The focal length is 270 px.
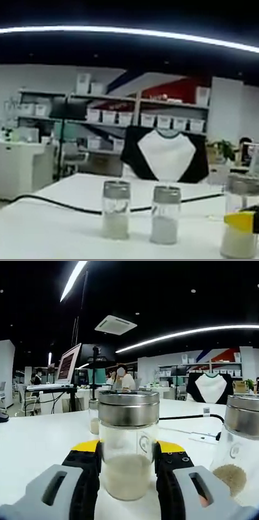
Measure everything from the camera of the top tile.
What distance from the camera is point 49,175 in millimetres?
4090

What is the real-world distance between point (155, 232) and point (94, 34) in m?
4.46

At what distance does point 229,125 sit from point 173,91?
4.256 ft

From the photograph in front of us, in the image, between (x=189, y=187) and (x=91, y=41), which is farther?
(x=91, y=41)

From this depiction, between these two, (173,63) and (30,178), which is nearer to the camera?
(30,178)

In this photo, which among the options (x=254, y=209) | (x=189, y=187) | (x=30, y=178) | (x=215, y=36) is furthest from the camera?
(x=215, y=36)

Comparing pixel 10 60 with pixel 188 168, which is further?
pixel 10 60

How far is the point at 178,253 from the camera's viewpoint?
1.132 feet

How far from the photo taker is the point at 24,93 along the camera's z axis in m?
5.51

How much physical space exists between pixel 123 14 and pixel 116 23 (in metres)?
0.29

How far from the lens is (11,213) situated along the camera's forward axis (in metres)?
0.47

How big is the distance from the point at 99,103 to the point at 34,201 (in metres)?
4.84

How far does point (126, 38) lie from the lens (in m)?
4.43

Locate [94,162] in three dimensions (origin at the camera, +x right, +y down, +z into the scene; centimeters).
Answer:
(-69.5, 61.0, 508.7)

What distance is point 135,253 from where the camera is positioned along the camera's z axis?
343 millimetres

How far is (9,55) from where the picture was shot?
5.38m

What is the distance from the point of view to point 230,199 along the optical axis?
0.33 meters

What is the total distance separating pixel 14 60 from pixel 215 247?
20.170ft

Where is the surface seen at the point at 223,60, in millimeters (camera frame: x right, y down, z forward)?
(1715, -1337, 4661)

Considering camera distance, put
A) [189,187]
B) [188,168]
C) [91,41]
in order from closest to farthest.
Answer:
[189,187] < [188,168] < [91,41]

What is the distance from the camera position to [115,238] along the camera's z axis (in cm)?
39.5

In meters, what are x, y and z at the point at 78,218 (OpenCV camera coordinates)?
(-0.108, 0.168, 0.494)

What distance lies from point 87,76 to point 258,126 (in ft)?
11.84
